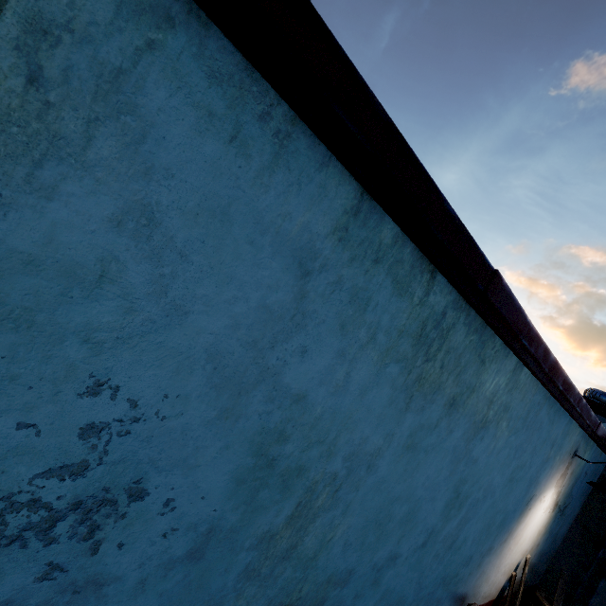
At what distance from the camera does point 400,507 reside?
253cm

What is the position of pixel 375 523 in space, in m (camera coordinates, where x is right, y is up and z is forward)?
(0.57, -1.74, 2.40)

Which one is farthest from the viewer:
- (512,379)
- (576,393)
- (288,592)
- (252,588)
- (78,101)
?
(576,393)

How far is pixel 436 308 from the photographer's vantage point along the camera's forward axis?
6.57 ft

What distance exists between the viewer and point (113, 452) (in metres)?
1.21

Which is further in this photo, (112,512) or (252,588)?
(252,588)

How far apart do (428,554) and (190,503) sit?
2.95 meters

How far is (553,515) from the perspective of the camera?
218 inches

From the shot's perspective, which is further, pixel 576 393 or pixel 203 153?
pixel 576 393

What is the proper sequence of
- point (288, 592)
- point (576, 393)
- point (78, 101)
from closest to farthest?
1. point (78, 101)
2. point (288, 592)
3. point (576, 393)

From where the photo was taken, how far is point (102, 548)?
4.27 ft

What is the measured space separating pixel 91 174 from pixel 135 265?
0.30 m

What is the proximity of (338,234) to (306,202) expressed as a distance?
23cm

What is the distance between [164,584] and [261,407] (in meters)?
1.02

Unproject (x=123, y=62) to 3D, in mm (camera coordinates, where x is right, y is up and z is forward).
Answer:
(-533, 713, 900)

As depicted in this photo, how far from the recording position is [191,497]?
1458mm

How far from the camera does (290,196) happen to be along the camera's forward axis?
128 centimetres

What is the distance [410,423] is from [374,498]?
64 cm

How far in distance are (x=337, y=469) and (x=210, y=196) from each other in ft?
5.86

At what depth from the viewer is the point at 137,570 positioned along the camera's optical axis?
1.42 metres

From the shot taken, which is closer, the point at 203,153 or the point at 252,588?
the point at 203,153

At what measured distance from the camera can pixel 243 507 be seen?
1.65 meters

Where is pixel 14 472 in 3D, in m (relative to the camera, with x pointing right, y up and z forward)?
(-1.01, -0.59, 1.06)
